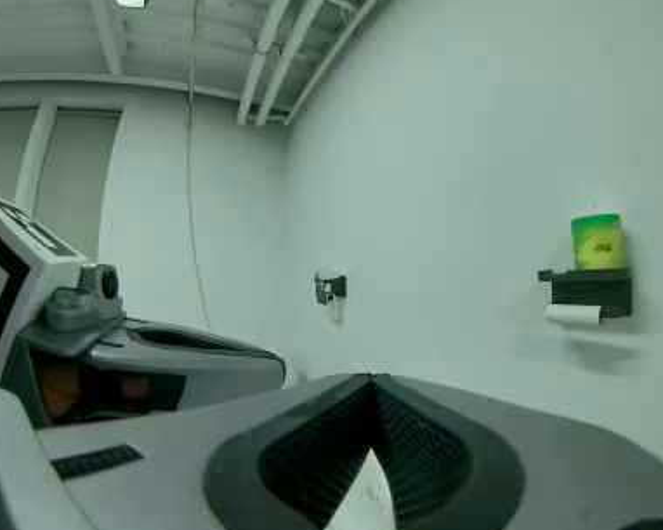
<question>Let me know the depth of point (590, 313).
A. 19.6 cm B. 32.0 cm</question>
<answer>B. 32.0 cm</answer>
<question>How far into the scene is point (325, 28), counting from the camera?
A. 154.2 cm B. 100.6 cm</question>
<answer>A. 154.2 cm</answer>
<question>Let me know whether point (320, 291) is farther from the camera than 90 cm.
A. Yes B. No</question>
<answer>A. Yes</answer>
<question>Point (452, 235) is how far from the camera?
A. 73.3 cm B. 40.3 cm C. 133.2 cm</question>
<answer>A. 73.3 cm</answer>
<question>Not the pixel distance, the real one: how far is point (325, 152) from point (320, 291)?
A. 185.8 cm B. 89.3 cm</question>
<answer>B. 89.3 cm</answer>
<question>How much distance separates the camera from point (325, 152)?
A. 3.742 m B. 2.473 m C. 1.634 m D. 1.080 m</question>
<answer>C. 1.634 m</answer>
